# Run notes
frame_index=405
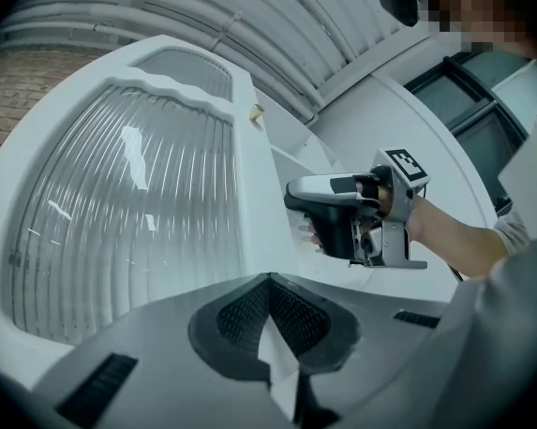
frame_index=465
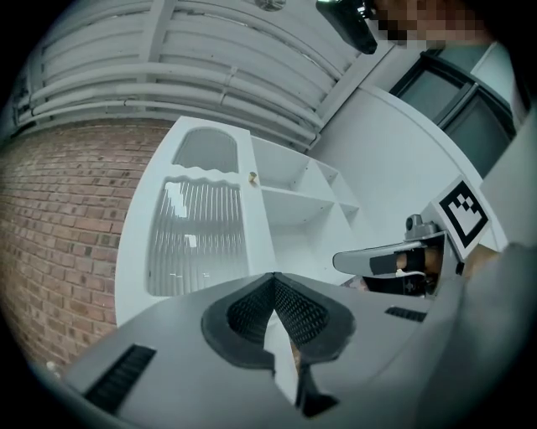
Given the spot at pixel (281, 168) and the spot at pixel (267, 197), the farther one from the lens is the spot at pixel (281, 168).
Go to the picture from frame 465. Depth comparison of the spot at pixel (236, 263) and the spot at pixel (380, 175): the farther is the spot at pixel (380, 175).
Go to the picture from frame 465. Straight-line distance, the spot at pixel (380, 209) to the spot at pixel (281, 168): 79.7 cm.
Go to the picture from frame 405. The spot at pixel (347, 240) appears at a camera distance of 18.2 cm.
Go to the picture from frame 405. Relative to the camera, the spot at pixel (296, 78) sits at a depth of 73.3 cm.
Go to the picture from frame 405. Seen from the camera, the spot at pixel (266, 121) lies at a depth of 49.2 cm.
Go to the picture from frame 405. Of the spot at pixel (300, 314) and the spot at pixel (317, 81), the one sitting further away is the spot at pixel (317, 81).
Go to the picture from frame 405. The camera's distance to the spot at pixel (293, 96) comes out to 88.4 cm.
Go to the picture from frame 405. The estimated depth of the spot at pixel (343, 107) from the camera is 102.9 cm.
